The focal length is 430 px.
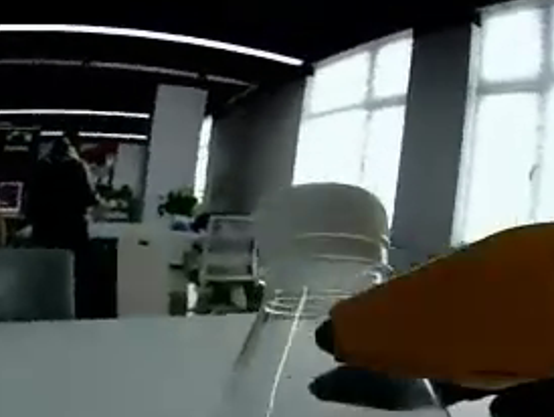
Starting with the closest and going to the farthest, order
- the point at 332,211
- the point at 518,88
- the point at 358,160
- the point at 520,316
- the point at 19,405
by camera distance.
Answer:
the point at 520,316
the point at 332,211
the point at 19,405
the point at 518,88
the point at 358,160

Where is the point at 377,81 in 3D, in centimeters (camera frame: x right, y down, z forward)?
(87.4, -119.7, 377.4)

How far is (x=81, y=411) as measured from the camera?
50.0 centimetres

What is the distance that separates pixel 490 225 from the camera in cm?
252.3

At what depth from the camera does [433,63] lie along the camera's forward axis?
3076mm

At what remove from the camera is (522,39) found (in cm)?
240.6

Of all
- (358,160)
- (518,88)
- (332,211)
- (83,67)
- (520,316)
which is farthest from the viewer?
(83,67)

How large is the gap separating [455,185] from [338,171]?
4.876 ft

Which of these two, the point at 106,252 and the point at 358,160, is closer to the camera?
the point at 106,252

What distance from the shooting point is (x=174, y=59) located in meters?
5.326

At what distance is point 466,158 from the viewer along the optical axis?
273.3cm

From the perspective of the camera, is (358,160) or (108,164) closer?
(358,160)

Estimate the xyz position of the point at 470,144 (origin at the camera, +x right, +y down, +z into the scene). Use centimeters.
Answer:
(130.1, -49.1, 273.5)

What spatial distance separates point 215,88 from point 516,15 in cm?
451.5

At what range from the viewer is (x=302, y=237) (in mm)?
89

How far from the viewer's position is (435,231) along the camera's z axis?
2872 millimetres

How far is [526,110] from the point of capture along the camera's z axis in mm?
2357

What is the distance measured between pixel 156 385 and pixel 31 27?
412.0 centimetres

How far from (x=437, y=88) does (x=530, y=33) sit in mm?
859

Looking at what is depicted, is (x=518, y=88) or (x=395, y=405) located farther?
(x=518, y=88)

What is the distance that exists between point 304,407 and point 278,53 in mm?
4805

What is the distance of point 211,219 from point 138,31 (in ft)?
6.928

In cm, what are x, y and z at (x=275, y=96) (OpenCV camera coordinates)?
(-4.2, -148.1, 549.9)
